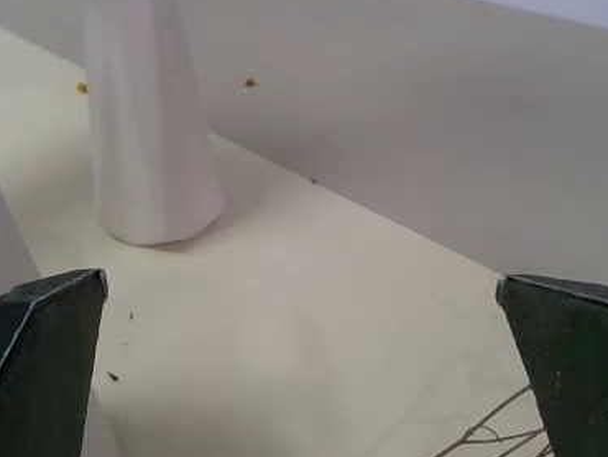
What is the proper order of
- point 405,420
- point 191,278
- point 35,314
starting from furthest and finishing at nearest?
1. point 191,278
2. point 405,420
3. point 35,314

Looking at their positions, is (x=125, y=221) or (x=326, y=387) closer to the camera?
(x=326, y=387)

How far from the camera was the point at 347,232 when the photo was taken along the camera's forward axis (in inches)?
15.42

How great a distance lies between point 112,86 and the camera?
321 millimetres

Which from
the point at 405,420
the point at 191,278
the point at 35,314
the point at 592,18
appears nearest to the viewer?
the point at 35,314

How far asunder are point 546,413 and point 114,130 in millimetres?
285

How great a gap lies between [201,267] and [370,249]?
0.10m

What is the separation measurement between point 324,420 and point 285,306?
75mm

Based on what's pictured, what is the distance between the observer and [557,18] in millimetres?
674

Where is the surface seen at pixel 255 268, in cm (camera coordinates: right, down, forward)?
(-2.7, 2.3, 36.4)

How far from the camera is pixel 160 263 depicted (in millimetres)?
366

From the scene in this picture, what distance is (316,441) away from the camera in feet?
0.90

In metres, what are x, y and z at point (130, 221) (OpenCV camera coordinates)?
(-0.097, -0.004, 0.358)

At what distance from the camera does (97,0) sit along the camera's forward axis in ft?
0.99

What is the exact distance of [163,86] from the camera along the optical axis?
0.33 meters

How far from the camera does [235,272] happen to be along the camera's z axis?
361mm

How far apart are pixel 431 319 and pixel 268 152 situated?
18.5cm

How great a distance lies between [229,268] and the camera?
0.36 m

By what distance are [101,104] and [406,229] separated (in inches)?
7.50

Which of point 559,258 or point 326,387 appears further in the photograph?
point 559,258

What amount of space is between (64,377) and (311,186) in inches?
13.89

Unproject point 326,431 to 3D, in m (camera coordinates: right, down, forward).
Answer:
(0.009, 0.086, 0.277)

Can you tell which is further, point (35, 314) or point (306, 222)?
point (306, 222)
